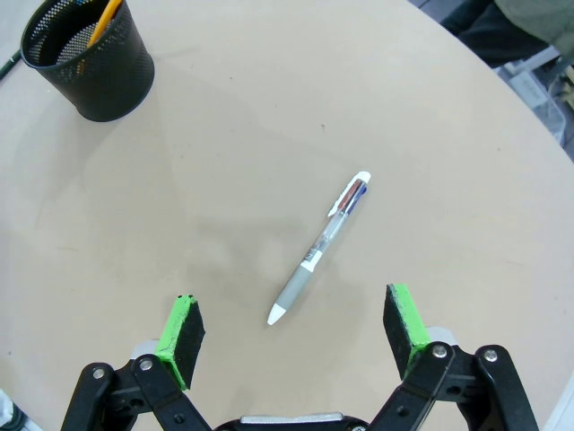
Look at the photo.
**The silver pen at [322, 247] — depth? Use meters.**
about 0.245m

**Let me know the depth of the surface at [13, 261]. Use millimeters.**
about 214mm

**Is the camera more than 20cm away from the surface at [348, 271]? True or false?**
true

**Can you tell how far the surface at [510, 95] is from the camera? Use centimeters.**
about 29.8cm

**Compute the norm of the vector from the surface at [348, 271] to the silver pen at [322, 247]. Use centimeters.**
about 3.1cm

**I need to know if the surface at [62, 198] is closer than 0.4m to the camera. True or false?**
true

